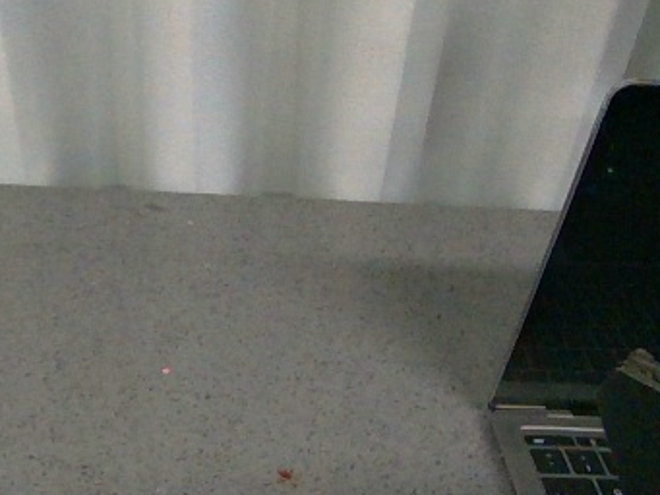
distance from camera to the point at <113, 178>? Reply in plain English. 641 millimeters or so.
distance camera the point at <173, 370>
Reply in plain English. The camera is 460 millimeters from the point at <173, 370>.
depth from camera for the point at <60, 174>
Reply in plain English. Maybe 624 millimeters.
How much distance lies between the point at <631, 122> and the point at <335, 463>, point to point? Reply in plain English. The distance is about 222 millimeters.
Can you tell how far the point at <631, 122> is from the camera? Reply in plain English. Roughly 344 millimeters.
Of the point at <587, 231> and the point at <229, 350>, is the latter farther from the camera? Yes
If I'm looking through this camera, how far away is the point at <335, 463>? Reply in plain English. 420 millimeters.
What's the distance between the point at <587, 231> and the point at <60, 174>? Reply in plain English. About 424 millimeters, straight-line.
